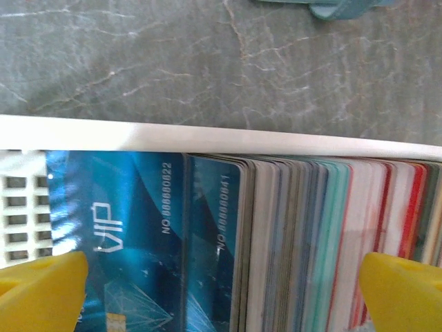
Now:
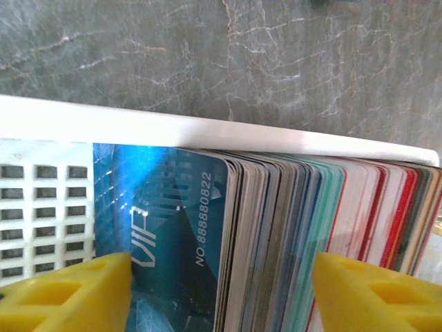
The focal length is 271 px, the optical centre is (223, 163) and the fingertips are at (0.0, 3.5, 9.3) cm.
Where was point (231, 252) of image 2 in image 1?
[249, 239]
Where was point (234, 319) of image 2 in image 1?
[257, 298]
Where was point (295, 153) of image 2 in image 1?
[304, 154]
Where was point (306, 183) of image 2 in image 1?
[315, 178]
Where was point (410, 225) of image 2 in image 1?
[425, 218]
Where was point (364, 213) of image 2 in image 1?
[375, 206]
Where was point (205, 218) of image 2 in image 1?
[225, 210]
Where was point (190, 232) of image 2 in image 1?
[212, 222]
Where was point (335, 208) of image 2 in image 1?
[345, 201]
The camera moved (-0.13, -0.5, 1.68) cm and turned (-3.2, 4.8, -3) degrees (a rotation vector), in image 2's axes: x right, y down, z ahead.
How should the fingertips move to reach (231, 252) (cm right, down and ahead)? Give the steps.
In image 1: (249, 239)
Lens distortion: small
Without the rotation = (249, 239) rotated by (3.2, -4.8, 3) degrees = (222, 223)
Disparity in y = 223 - 252 = -29 px
Pixels from centre = 223 - 163 = 60 px
Depth = (focal length · move down - pixels from centre · move ahead) / disparity = (271 · (-0.5) - 60 · 1.68) / (-29) = (-135.5 - 100.8) / (-29) = -236.3 / (-29) = 8.1 cm
Right of the camera = (x - centre x) · depth / focal length = (231 - 223) · 8.1 / 271 = 0.2 cm
Down from the camera = (y - centre y) · depth / focal length = (252 - 163) · 8.1 / 271 = 2.7 cm
From the fingertips = (right, down, depth) - fingertips = (0.2, 2.7, 8.1) - (0.0, 3.5, 9.3) = (0.2, -0.8, -1.2) cm
Would the fingertips close on that exact spot? maybe
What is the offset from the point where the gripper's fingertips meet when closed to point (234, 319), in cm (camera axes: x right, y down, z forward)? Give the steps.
In image 1: (257, 298)
Lens distortion: small
Without the rotation = (257, 298) rotated by (3.2, -4.8, 3) degrees = (227, 280)
Disparity in y = 280 - 319 = -39 px
Pixels from centre = 280 - 163 = 117 px
Depth = (focal length · move down - pixels from centre · move ahead) / disparity = (271 · (-0.5) - 117 · 1.68) / (-39) = (-135.5 - 196.56) / (-39) = -332.06 / (-39) = 8.5 cm
Right of the camera = (x - centre x) · depth / focal length = (234 - 223) · 8.5 / 271 = 0.3 cm
Down from the camera = (y - centre y) · depth / focal length = (319 - 163) · 8.5 / 271 = 4.9 cm
From the fingertips = (right, down, depth) - fingertips = (0.3, 4.9, 8.5) - (0.0, 3.5, 9.3) = (0.3, 1.4, -0.8) cm
Would the fingertips close on that exact spot? yes
